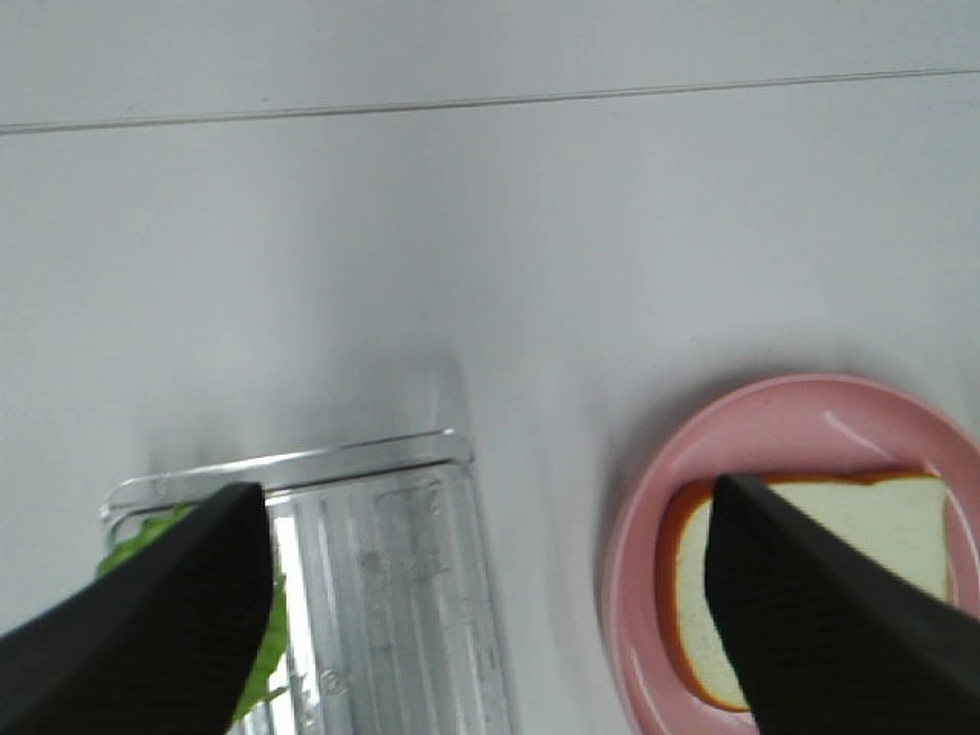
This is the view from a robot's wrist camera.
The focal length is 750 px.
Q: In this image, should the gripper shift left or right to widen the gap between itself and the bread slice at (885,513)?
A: left
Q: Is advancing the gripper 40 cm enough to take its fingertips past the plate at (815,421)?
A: yes
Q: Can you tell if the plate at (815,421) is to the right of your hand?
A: yes
